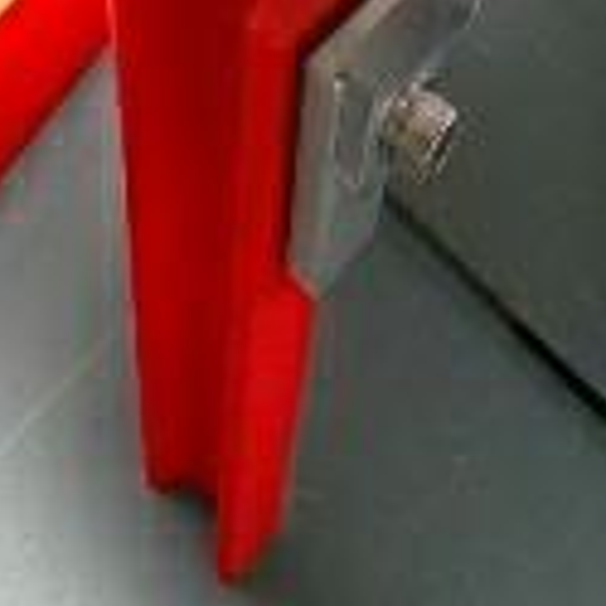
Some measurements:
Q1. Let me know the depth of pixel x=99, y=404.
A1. About 0.24 metres.

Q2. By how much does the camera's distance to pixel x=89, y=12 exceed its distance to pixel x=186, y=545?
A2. About 0.07 metres.

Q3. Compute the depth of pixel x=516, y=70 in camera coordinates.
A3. About 0.27 metres.

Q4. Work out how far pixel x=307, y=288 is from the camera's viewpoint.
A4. About 0.14 metres.

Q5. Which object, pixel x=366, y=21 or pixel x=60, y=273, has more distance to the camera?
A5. Pixel x=60, y=273.

